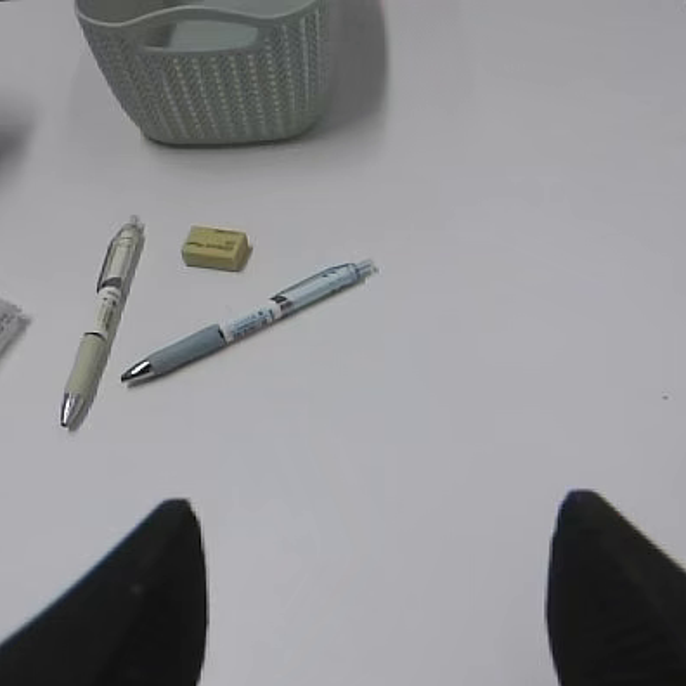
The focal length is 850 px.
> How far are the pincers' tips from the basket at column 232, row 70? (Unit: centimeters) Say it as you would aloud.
forty-two centimetres
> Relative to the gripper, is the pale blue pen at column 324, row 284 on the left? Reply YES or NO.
YES
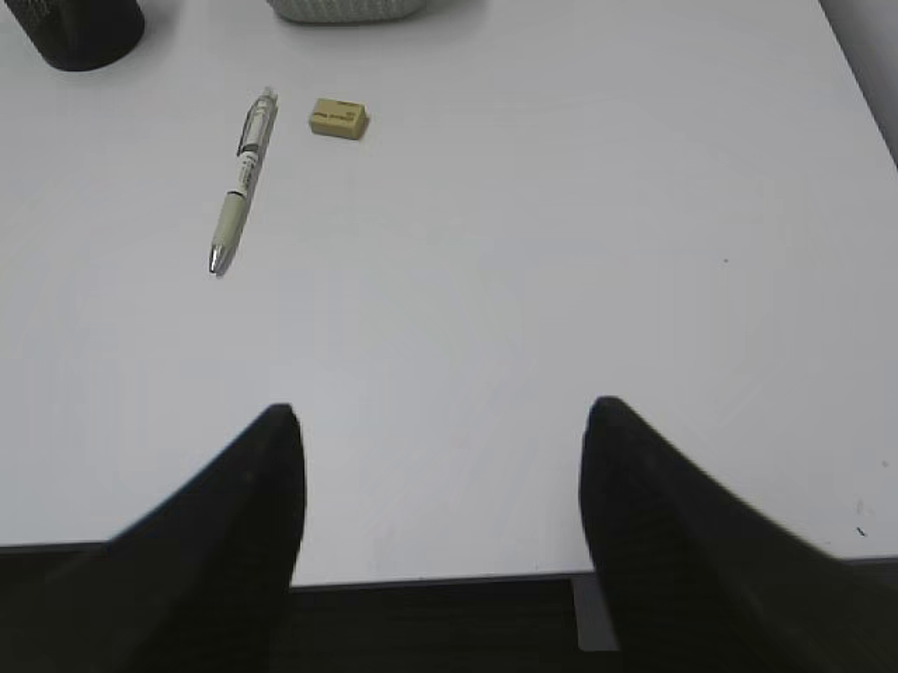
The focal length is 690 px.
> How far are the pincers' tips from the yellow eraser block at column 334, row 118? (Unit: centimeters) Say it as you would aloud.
thirty-five centimetres
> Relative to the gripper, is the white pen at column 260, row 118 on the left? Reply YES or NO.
YES
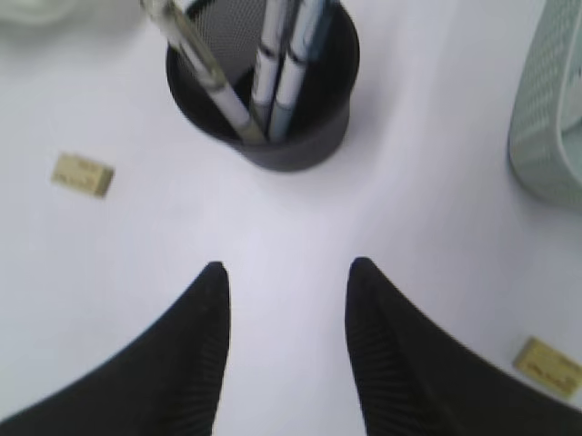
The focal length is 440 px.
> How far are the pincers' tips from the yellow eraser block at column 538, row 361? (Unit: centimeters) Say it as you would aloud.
nineteen centimetres
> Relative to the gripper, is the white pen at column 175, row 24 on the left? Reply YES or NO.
YES
